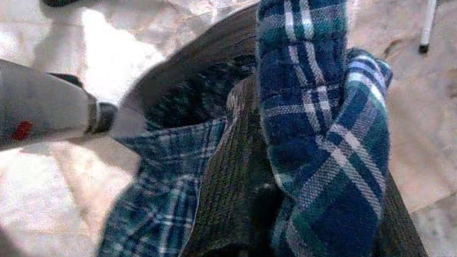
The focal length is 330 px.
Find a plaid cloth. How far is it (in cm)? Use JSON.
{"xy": [323, 109], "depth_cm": 6.3}
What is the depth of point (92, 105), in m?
0.427
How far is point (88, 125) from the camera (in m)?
0.417
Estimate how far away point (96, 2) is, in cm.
72.5
